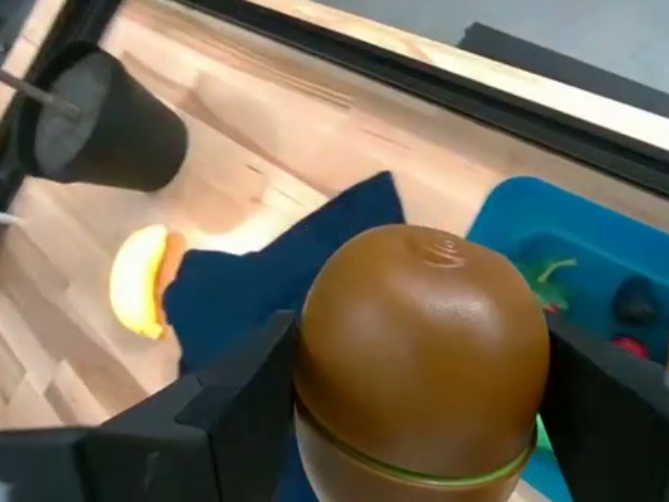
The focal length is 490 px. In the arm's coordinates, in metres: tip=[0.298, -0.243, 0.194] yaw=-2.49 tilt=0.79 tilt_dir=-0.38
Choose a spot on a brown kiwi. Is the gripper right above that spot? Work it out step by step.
Brown kiwi: at (424, 371)
Going straight down, the gripper lands at: (418, 332)
Offset right in the image ≈ 0.011 m
Offset up in the image ≈ -0.010 m
Image right, in the arm's axes = (cos(yaw), sin(yaw)) = (cos(-2.49), sin(-2.49)) = (-0.795, -0.606)
Image up, in the arm's axes = (-sin(yaw), cos(yaw)) = (0.606, -0.795)
Move = offset right × image right + offset up × image up = 0.011 × (-0.795, -0.606) + (-0.010) × (0.606, -0.795) = (-0.015, 0.001) m
Target = tip + move = (0.298, -0.243) + (-0.015, 0.001) = (0.283, -0.242) m
Distance to move = √((-0.015)² + 0.001²) = 0.015 m
Lined up (within 0.02 m)? 0.015 < 0.02, so yes
